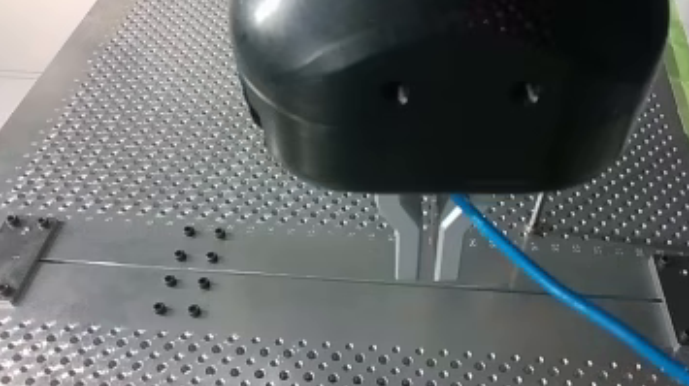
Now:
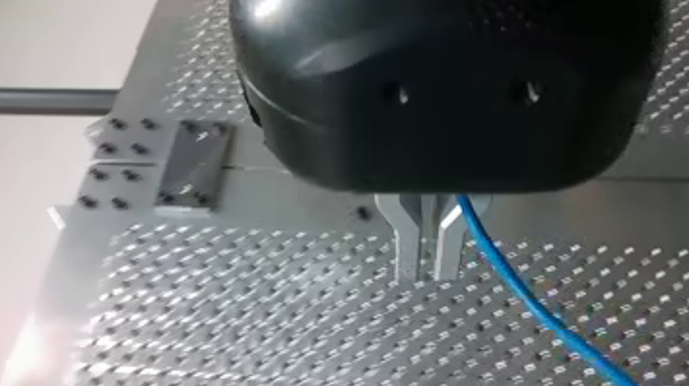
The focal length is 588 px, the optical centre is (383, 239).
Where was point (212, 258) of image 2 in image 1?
[4, 349]
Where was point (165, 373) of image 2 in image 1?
out of view
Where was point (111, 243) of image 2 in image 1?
out of view
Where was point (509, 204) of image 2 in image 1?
[302, 304]
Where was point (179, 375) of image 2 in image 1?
out of view
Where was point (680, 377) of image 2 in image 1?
out of view
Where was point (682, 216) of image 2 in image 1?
[454, 320]
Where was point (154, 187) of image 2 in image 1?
out of view
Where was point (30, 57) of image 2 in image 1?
out of view
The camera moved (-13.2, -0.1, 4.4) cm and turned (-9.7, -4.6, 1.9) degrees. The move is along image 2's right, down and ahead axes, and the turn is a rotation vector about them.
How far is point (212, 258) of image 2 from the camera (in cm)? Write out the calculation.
In image 1: (4, 349)
Lens distortion: small
Without the rotation = (4, 349) rotated by (9.7, 4.6, -1.9) degrees = (76, 256)
Shift in x = 76 − 212 = -136 px
Pixels from centre = 76 − 383 = -307 px
Depth = (focal length × move right − pixels from centre × move ahead) / shift = (588 × (-13.2) − (-307) × 4.4) / (-136) = (-7761.6 − (-1350.8)) / (-136) = -6410.8 / (-136) = 47.1 cm
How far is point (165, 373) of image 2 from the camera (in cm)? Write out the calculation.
In image 1: out of view, so can't triangulate
Depth by eye ≈ 43.2 cm
